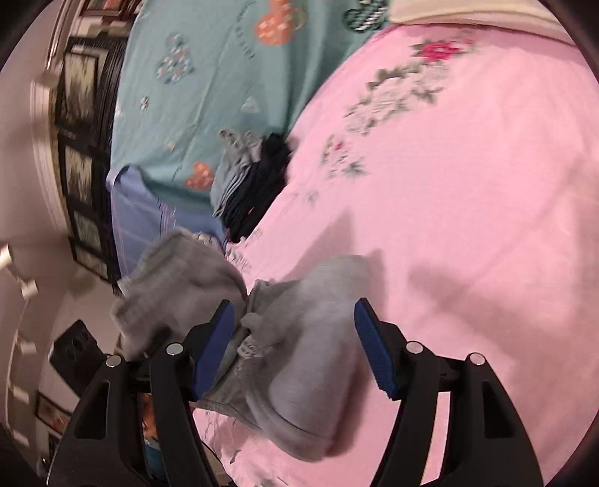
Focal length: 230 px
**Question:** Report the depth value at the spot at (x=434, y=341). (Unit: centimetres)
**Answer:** 13.2 centimetres

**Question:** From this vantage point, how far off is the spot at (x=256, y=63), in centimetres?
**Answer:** 46.3 centimetres

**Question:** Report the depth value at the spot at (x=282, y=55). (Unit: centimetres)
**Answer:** 43.7 centimetres

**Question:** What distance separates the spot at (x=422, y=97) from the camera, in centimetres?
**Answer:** 22.4 centimetres

